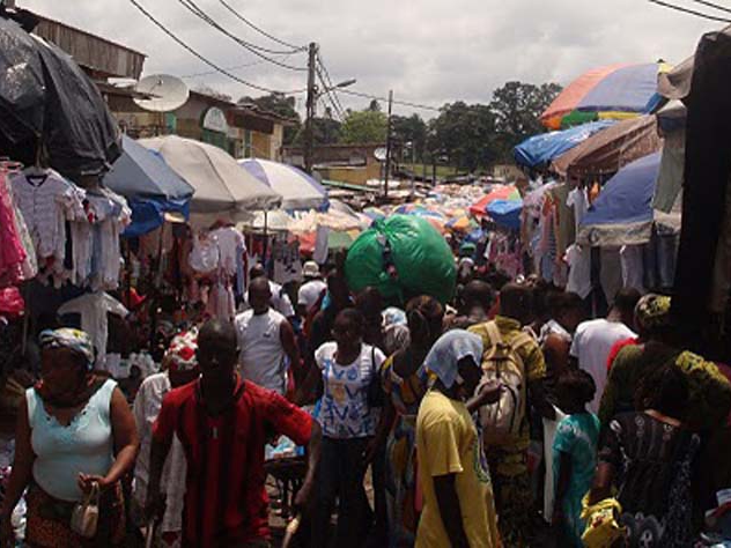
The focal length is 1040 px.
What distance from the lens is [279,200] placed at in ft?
39.6

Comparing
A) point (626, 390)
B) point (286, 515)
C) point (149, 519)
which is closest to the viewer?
point (149, 519)

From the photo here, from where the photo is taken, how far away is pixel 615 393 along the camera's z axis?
5.53m

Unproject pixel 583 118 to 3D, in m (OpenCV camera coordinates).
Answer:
(2.68, -1.91, 12.81)

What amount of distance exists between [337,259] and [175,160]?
6.78 ft

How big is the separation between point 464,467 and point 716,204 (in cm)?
166

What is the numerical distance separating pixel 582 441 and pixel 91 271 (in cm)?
336

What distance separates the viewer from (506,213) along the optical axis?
15.9 m

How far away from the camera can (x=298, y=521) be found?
4520 millimetres

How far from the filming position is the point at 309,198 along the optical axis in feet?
46.0

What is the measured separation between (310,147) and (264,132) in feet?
9.94

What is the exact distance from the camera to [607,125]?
11294 mm

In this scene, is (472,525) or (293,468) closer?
(472,525)

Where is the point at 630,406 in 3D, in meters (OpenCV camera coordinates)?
(1.39, 0.69, 5.46)

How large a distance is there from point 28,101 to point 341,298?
12.2ft

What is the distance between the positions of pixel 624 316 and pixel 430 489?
2.97 metres

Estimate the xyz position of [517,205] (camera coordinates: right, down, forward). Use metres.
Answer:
(2.33, -1.05, 15.94)

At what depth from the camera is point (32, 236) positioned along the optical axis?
6.24 meters

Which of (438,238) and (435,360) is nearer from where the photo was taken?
(435,360)

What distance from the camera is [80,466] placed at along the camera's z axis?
4.65m

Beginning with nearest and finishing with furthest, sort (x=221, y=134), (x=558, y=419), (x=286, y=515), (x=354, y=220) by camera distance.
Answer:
(x=558, y=419) < (x=286, y=515) < (x=354, y=220) < (x=221, y=134)

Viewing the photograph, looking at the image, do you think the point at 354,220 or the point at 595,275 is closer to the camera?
the point at 595,275

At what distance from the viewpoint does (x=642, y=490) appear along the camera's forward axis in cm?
458
